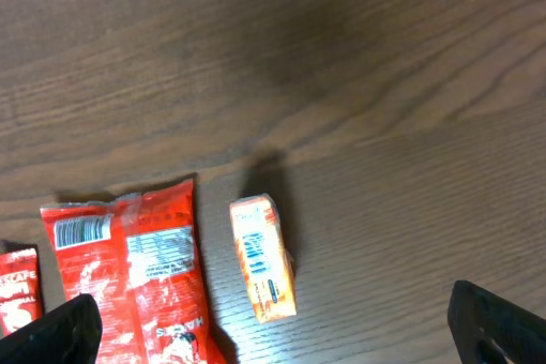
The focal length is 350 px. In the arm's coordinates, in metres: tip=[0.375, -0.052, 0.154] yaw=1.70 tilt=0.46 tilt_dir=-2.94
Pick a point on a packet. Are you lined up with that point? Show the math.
Packet: pixel (260, 249)
Where the gripper would land: (273, 255)
Error right in the picture ≈ -0.008 m
Error up in the picture ≈ 0.003 m
Picture right, in the arm's axes = (cos(yaw), sin(yaw)) = (cos(1.70), sin(1.70)) = (-0.129, 0.992)
Picture up, in the arm's axes = (-sin(yaw), cos(yaw)) = (-0.992, -0.129)
Move = error right × picture right + error up × picture up = -0.008 × (-0.129, 0.992) + 0.003 × (-0.992, -0.129) = (-0.002, -0.008) m
Goal = tip + move = (0.375, -0.052) + (-0.002, -0.008) = (0.373, -0.060) m
Length of the move = √((-0.002)² + (-0.008)²) = 0.008 m
Lined up (within 0.02 m)? 0.008 < 0.02, so yes
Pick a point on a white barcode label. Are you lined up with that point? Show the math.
White barcode label: pixel (81, 230)
Where the gripper would land: (273, 255)
Error right in the picture ≈ -0.131 m
Error up in the picture ≈ 0.012 m
Picture right, in the arm's axes = (cos(yaw), sin(yaw)) = (cos(1.70), sin(1.70)) = (-0.129, 0.992)
Picture up, in the arm's axes = (-sin(yaw), cos(yaw)) = (-0.992, -0.129)
Move = error right × picture right + error up × picture up = -0.131 × (-0.129, 0.992) + 0.012 × (-0.992, -0.129) = (0.005, -0.132) m
Goal = tip + move = (0.375, -0.052) + (0.005, -0.132) = (0.380, -0.184) m
Length of the move = √(0.005² + (-0.132)²) = 0.132 m
Lined up (within 0.02 m)? 0.132 ≥ 0.02, so no
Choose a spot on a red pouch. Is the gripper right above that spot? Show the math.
Red pouch: pixel (10, 269)
Where the gripper would land: (273, 255)
Error right in the picture ≈ -0.198 m
Error up in the picture ≈ -0.020 m
Picture right, in the arm's axes = (cos(yaw), sin(yaw)) = (cos(1.70), sin(1.70)) = (-0.129, 0.992)
Picture up, in the arm's axes = (-sin(yaw), cos(yaw)) = (-0.992, -0.129)
Move = error right × picture right + error up × picture up = -0.198 × (-0.129, 0.992) + (-0.020) × (-0.992, -0.129) = (0.045, -0.194) m
Goal = tip + move = (0.375, -0.052) + (0.045, -0.194) = (0.420, -0.246) m
Length of the move = √(0.045² + (-0.194)²) = 0.199 m
Lined up (within 0.02 m)? 0.199 ≥ 0.02, so no
